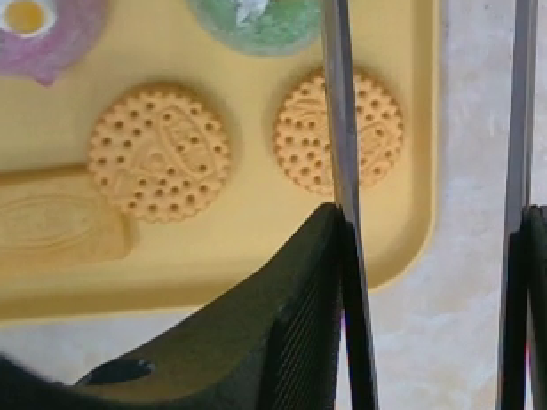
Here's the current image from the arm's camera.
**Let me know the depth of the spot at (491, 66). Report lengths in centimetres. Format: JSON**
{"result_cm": 28.7}

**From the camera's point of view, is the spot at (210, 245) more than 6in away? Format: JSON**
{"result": true}

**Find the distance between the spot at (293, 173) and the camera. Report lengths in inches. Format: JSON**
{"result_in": 11.3}

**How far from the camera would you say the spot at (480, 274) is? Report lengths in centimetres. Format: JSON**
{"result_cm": 31.7}

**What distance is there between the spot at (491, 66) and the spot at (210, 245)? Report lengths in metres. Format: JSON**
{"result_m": 0.128}

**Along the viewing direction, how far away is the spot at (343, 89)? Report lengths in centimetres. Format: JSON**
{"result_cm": 28.0}

